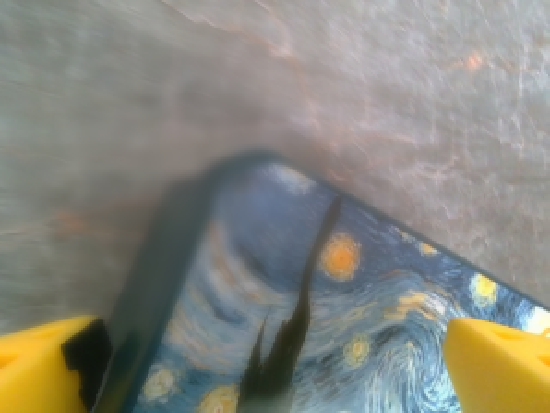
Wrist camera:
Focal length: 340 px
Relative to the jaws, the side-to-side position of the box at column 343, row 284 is 0.018 m right.
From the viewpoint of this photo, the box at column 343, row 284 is 0.091 m away.
